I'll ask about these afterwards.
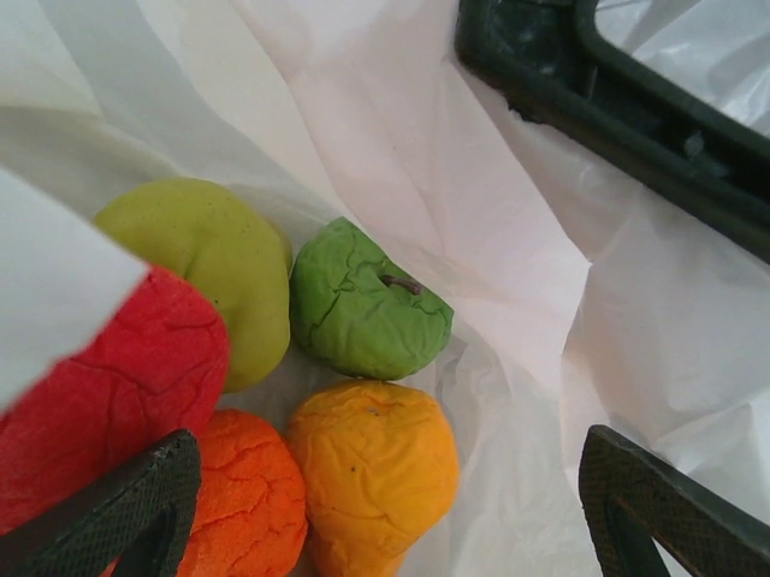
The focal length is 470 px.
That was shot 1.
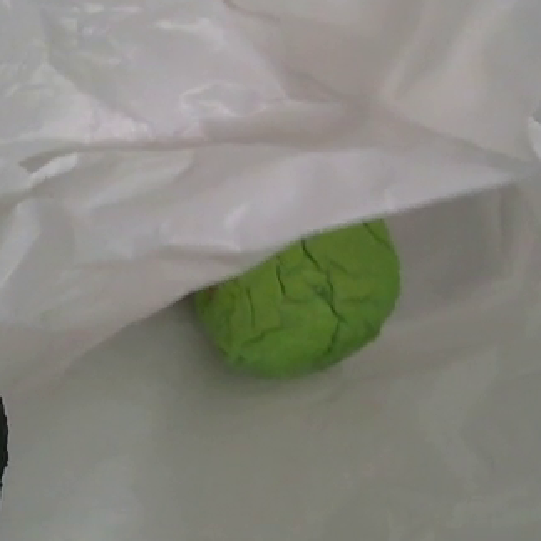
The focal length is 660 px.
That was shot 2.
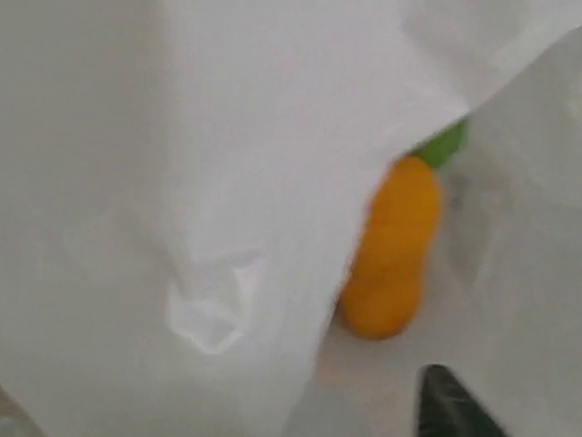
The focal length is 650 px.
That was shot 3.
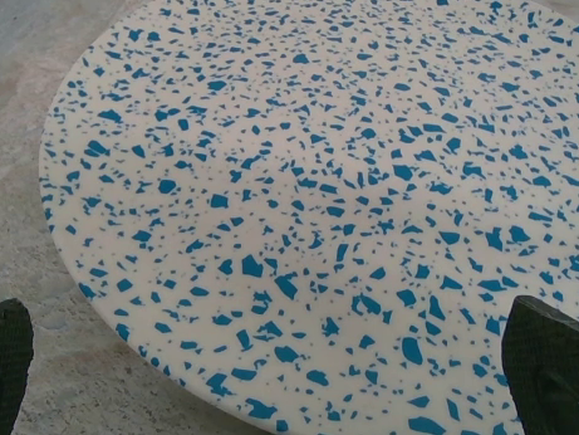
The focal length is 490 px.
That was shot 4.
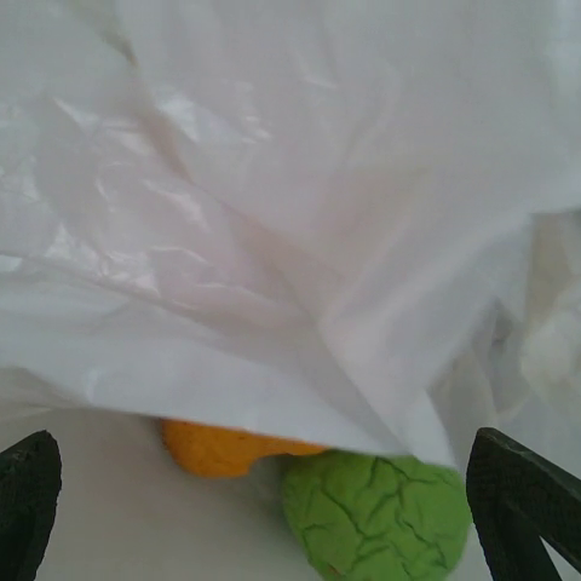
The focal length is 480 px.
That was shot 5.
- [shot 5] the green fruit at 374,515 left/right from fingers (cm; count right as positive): +3.9
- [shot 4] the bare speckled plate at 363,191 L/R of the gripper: right
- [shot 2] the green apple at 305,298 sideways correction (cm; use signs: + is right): +0.7
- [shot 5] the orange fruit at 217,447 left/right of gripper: left
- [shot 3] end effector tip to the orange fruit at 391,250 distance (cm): 19.0
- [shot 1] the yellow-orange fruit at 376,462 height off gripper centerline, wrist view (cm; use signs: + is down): +4.8
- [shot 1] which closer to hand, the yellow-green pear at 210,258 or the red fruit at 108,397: red fruit
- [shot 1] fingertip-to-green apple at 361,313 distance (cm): 8.3
